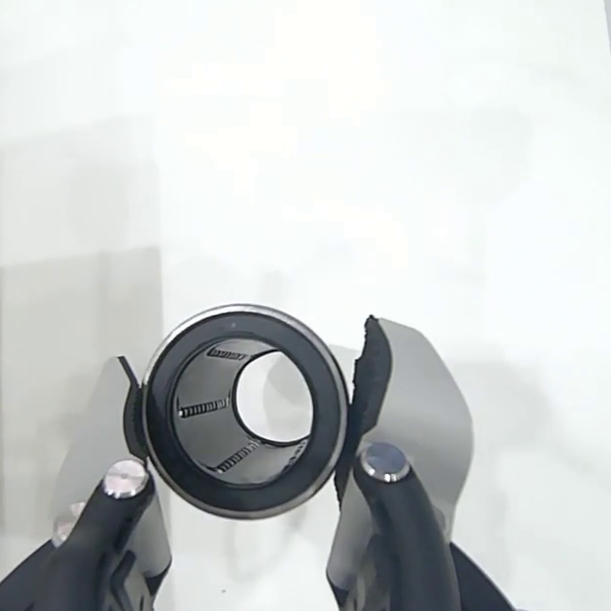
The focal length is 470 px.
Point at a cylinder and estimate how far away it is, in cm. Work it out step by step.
Location: (195, 449)
Opposite edges: (244, 305), (244, 518)
Size in pixels = 518 - 305 = 213 px
True size ≈ 5.1 cm
Distance from the camera = focal length · true size / size in pixels = 470 · 5.1 / 213 = 11.3 cm
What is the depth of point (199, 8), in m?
0.24
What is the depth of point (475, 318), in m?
0.19
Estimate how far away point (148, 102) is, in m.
0.24
